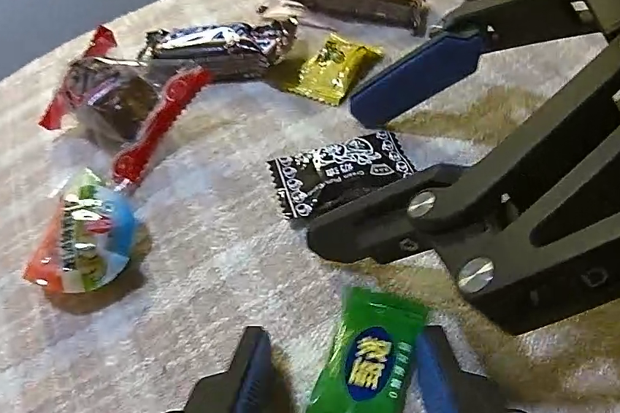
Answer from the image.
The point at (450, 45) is 4.4 centimeters above the table.
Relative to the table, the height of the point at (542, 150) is 6.4 centimeters.
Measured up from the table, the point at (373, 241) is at 2.8 centimeters.
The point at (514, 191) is 5.6 centimeters above the table.
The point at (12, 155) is 0.0 centimeters above the table.
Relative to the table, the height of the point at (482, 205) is 5.4 centimeters.
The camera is 12.4 centimeters above the table.
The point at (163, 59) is 1.7 centimeters above the table.
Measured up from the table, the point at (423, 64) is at 3.5 centimeters.
